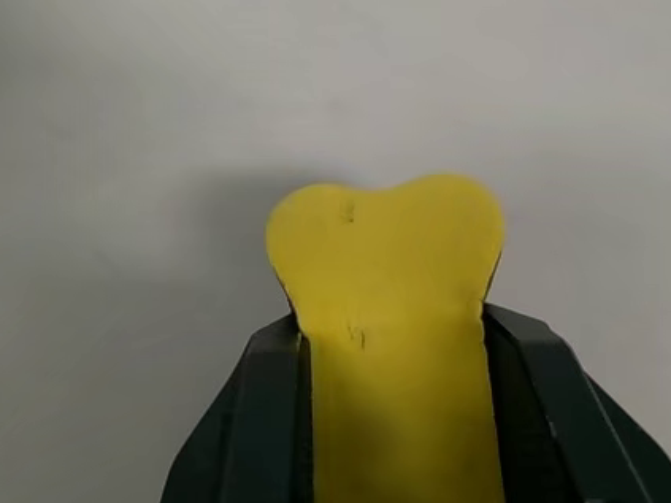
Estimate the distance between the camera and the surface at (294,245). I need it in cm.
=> About 9.5 centimeters
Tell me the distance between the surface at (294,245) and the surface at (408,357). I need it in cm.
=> About 2.4 centimeters
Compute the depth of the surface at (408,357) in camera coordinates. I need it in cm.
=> About 8.6 centimeters
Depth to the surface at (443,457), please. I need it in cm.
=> About 8.0 centimeters
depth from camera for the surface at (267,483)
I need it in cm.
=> About 6.1 centimeters
